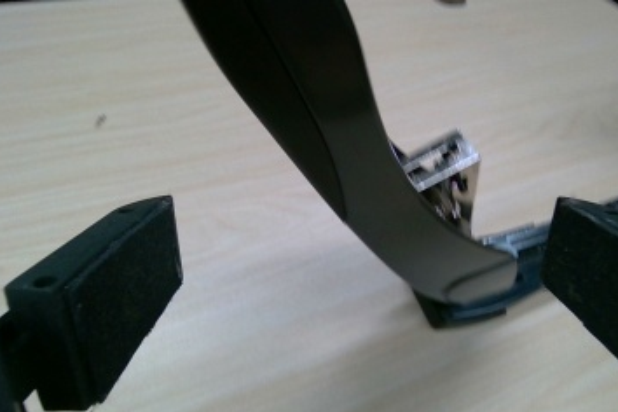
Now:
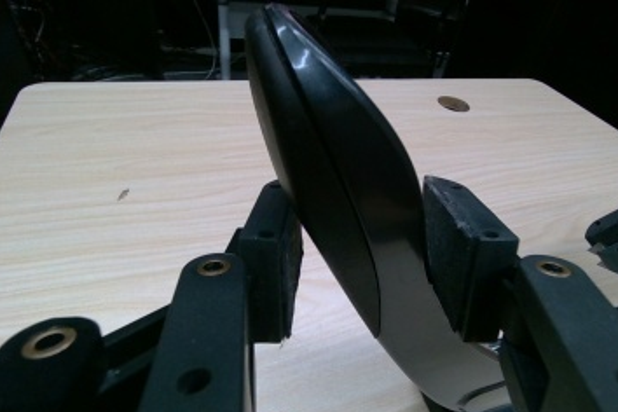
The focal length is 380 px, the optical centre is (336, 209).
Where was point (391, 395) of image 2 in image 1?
[384, 293]
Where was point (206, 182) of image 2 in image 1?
[185, 102]
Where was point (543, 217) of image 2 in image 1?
[541, 115]
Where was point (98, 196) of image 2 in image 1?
[75, 125]
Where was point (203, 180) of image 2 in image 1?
[182, 101]
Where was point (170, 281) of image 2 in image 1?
hidden
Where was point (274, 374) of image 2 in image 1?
[270, 283]
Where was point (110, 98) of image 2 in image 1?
[71, 19]
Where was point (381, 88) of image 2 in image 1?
out of view
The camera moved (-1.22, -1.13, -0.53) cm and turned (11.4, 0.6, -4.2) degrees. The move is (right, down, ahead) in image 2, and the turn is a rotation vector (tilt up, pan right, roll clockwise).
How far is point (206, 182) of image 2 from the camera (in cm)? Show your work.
Match in image 1: (185, 102)
Lens distortion: small
Corrected for the turn = (185, 102) rotated by (-11.4, -0.6, 4.2) degrees = (191, 170)
Disparity in x = 191 − 206 = -15 px
Pixels from centre = 191 − 336 = -145 px
Depth = (focal length × move right − pixels from centre × move ahead) ÷ disparity = (380 × (-1.22) − (-145) × (-0.53)) ÷ (-15) = (-463.6 − 76.85) ÷ (-15) = -540.45 ÷ (-15) = 36.0 cm
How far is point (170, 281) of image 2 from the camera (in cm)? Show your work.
Match in image 1: hidden, so can't triangulate
Depth ≈ 27.2 cm
